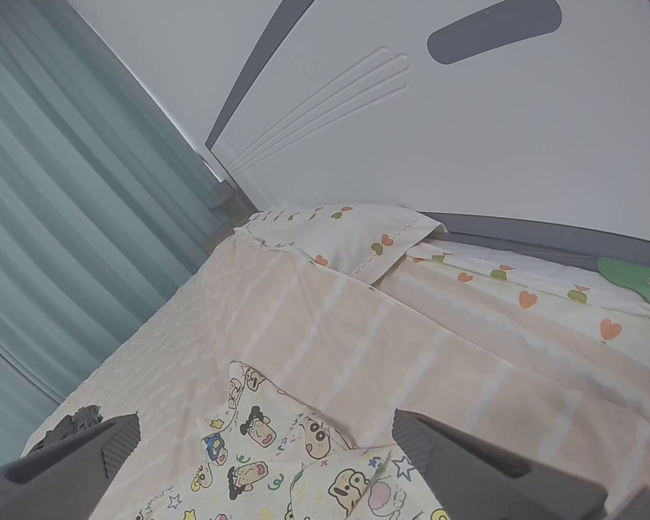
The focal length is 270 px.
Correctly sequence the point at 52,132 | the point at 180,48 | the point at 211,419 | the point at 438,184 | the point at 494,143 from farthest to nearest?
the point at 52,132, the point at 180,48, the point at 438,184, the point at 211,419, the point at 494,143

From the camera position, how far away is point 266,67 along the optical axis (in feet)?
1.648

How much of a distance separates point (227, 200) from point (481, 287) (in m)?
1.307

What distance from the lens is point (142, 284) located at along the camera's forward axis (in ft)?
4.316

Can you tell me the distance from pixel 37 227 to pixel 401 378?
176.0cm

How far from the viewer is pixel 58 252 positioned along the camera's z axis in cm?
102.3

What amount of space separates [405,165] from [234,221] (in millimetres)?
1171

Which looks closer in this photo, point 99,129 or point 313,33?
point 313,33

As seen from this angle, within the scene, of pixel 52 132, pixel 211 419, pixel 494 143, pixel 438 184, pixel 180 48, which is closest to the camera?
pixel 494 143

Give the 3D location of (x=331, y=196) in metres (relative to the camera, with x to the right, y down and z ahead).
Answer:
(0.020, -0.163, 0.712)

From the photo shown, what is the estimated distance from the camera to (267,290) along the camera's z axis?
44.8cm

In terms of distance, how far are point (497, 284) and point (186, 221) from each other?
1580 millimetres

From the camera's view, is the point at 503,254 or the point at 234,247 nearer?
the point at 503,254

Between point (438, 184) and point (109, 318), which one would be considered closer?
point (438, 184)

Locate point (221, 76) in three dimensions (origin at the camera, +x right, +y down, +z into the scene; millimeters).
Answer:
(-262, -521, 645)

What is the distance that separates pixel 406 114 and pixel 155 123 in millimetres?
1526

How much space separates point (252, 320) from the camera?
1.406 feet

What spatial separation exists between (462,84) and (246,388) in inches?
19.28

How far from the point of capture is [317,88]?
18.15 inches

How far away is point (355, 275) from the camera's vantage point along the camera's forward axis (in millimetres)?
464

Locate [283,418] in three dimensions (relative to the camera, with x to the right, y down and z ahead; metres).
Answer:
(-0.046, 0.204, 0.313)

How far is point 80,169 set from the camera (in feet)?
3.468

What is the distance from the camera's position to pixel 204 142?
3.875 feet
